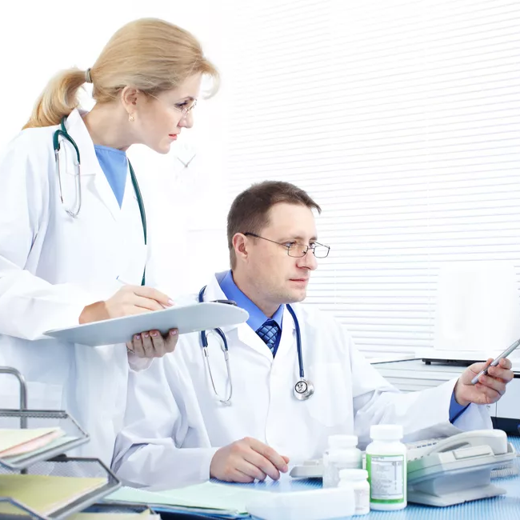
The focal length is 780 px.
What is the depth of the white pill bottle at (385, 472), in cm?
117.1
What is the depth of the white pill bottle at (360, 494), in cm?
115.2
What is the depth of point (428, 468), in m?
1.237
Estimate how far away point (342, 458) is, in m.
1.211
